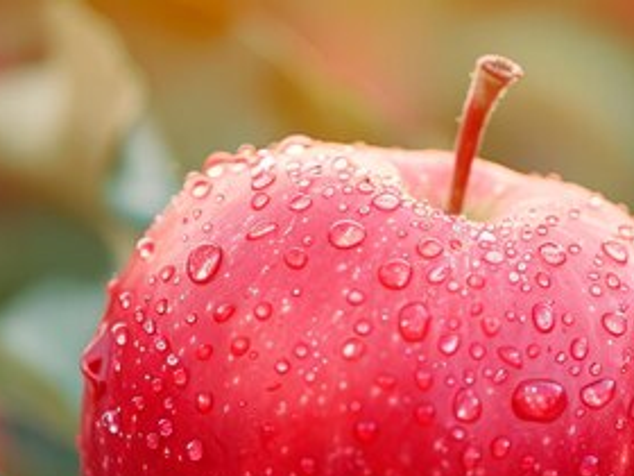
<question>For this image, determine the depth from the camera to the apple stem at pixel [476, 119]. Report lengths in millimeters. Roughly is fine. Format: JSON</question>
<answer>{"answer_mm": 327}</answer>
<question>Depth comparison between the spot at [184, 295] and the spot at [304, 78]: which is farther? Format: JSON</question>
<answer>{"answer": "spot at [304, 78]"}</answer>
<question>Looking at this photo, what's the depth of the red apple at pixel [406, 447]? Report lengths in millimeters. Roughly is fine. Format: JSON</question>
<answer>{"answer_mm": 301}</answer>
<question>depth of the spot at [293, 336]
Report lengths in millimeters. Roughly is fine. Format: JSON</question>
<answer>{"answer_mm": 304}</answer>
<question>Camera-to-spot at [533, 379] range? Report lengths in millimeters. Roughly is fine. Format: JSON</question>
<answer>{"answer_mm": 304}</answer>
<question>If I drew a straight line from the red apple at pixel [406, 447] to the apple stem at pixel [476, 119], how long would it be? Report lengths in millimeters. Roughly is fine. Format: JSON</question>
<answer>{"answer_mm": 49}</answer>
